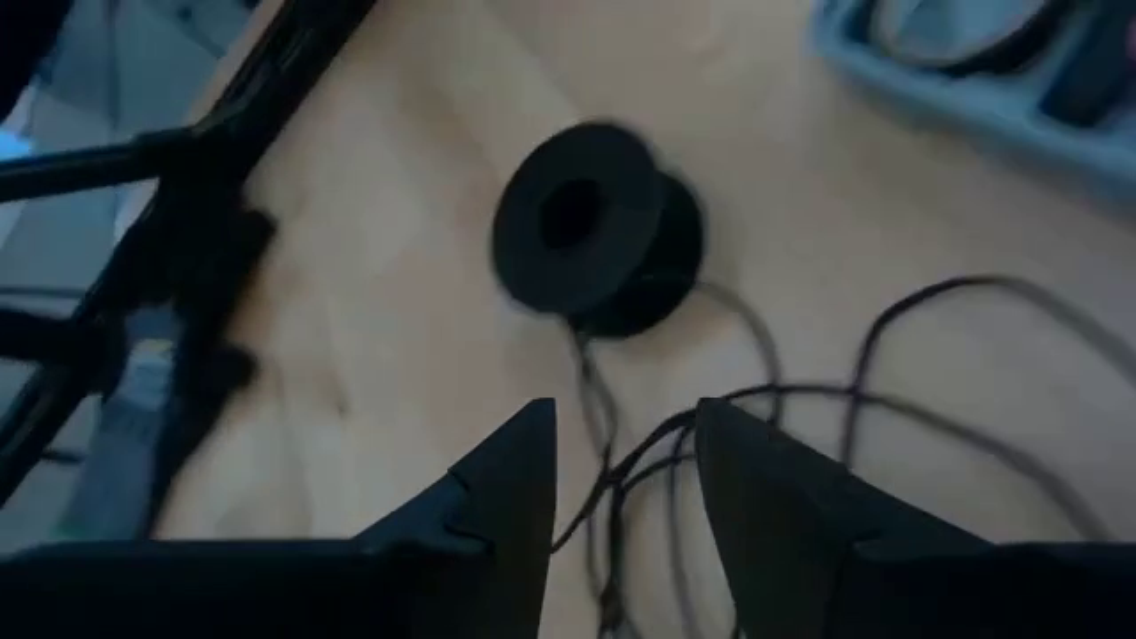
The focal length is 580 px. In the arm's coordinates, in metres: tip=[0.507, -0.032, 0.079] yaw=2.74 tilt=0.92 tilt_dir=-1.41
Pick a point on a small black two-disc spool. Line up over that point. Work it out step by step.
Small black two-disc spool: pixel (597, 224)
Where the gripper would land: (754, 463)
Gap right in the image ≈ -0.029 m
Gap up in the image ≈ 0.071 m
Image right, in the arm's axes = (cos(yaw), sin(yaw)) = (cos(2.74), sin(2.74)) = (-0.920, 0.391)
Image up, in the arm's axes = (-sin(yaw), cos(yaw)) = (-0.391, -0.920)
Move = gap right × image right + gap up × image up = -0.029 × (-0.920, 0.391) + 0.071 × (-0.391, -0.920) = (-0.001, -0.077) m
Target = tip + move = (0.507, -0.032) + (-0.001, -0.077) = (0.506, -0.109) m
Length of the move = √((-0.001)² + (-0.077)²) = 0.077 m
Lined up before the move (within 0.02 m)? 0.077 ≥ 0.02, so no
